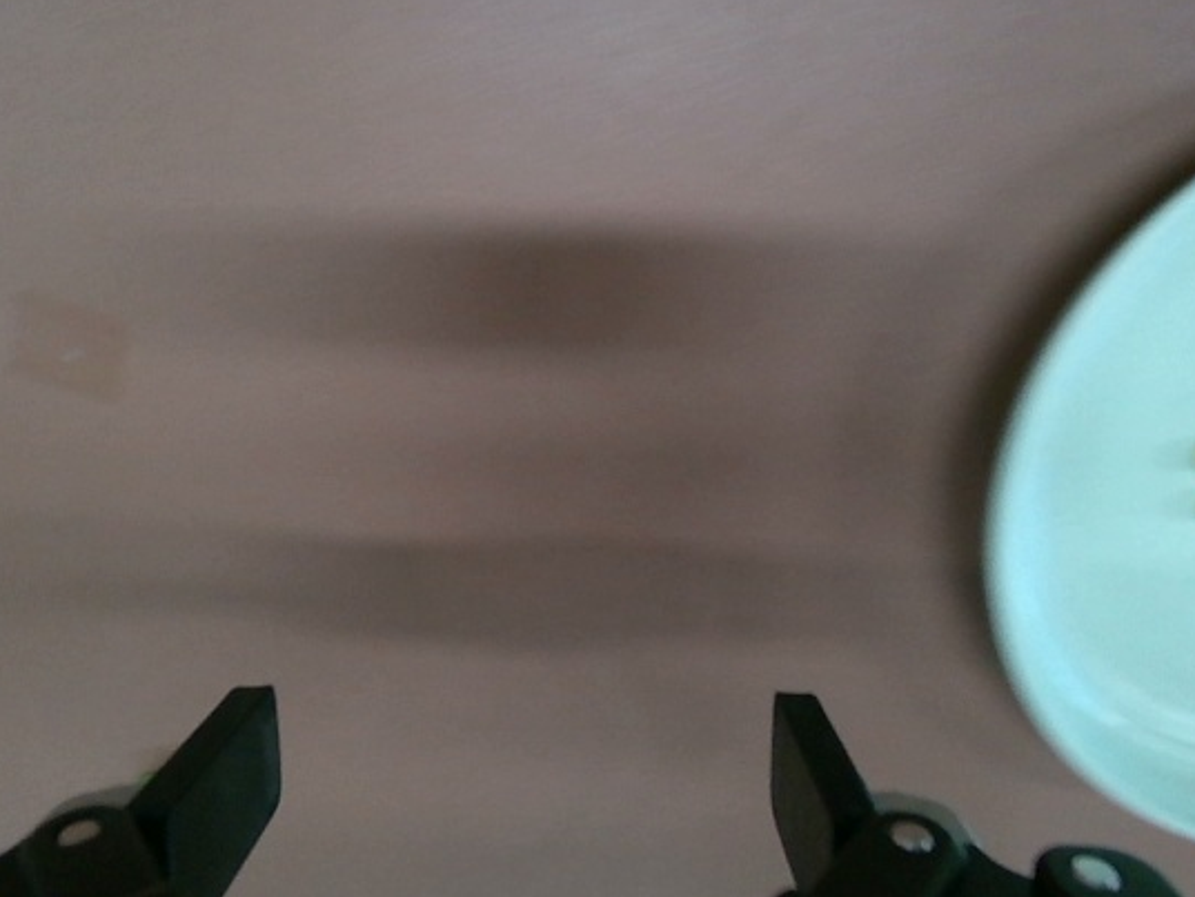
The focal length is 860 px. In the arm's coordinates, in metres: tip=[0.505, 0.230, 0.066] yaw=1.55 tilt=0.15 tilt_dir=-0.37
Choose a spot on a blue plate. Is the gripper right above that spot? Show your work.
Blue plate: pixel (1142, 613)
Spot straight below the gripper: (562, 553)
Offset right in the picture: about 0.153 m
Offset up in the picture: about -0.014 m
Picture right, in the arm's axes = (cos(yaw), sin(yaw)) = (cos(1.55), sin(1.55)) = (0.021, 1.000)
Picture up, in the arm's axes = (-sin(yaw), cos(yaw)) = (-1.000, 0.021)
Move = offset right * picture right + offset up * picture up = 0.153 * (0.021, 1.000) + (-0.014) * (-1.000, 0.021) = (0.017, 0.153) m
Target = tip + move = (0.505, 0.230) + (0.017, 0.153) = (0.522, 0.383) m
Distance to move = sqrt(0.017^2 + 0.153^2) = 0.154 m
Lined up (within 0.02 m)? 0.154 >= 0.02, so no
